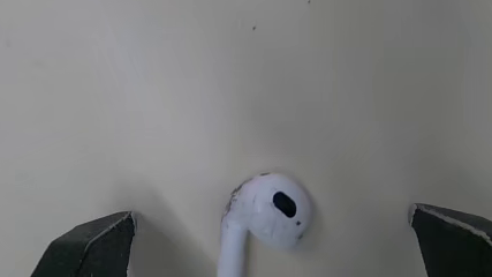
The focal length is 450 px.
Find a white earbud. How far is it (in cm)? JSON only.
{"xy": [257, 229], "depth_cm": 10.0}
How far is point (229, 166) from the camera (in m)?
0.101
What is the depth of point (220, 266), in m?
0.103
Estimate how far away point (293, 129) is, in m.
0.099
